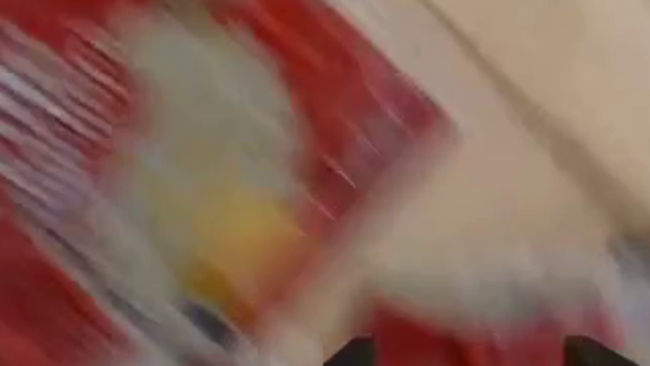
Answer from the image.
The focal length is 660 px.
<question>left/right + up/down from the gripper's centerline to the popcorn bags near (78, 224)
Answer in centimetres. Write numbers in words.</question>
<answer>left: nine centimetres, up: one centimetre</answer>
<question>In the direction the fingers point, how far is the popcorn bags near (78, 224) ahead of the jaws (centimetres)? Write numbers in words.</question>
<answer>four centimetres</answer>
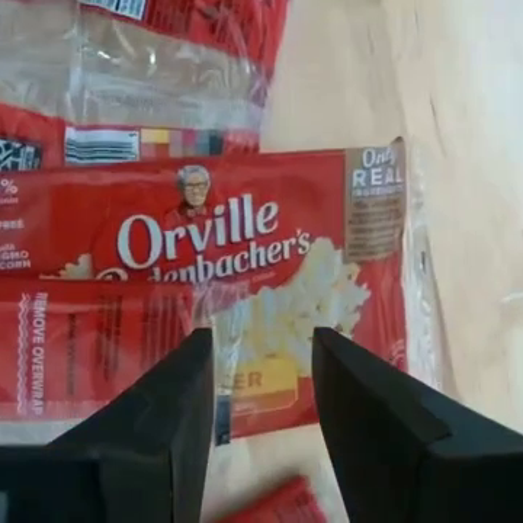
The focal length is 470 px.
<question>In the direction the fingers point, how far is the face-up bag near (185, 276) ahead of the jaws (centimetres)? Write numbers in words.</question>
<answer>four centimetres</answer>
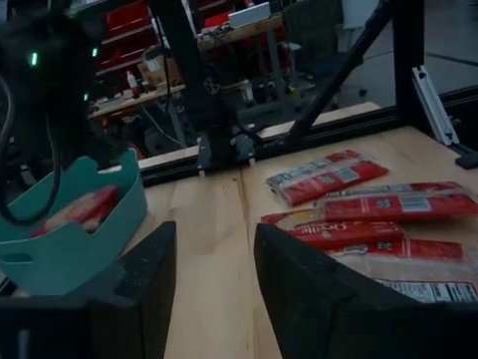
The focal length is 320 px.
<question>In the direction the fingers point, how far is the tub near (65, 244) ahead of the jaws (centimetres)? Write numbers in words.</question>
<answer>twenty-seven centimetres</answer>
